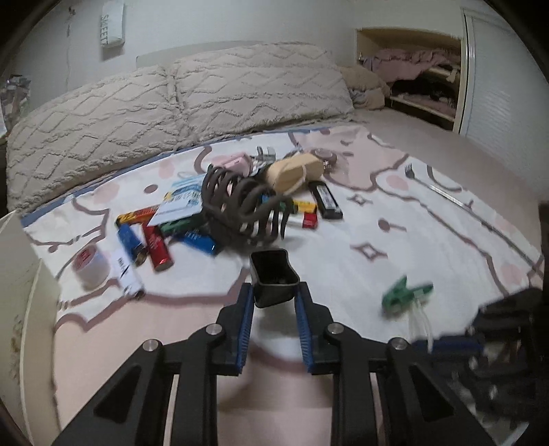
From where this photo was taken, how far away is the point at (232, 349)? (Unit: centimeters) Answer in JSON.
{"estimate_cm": 7.0}
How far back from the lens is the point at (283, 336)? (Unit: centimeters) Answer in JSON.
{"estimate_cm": 12.8}
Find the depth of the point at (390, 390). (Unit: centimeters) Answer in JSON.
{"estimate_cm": 5.0}
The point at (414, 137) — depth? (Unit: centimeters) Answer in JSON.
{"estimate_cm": 56.4}
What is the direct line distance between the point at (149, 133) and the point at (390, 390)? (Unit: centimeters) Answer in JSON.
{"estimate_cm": 62.0}
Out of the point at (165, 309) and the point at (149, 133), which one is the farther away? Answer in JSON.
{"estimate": "point at (149, 133)"}
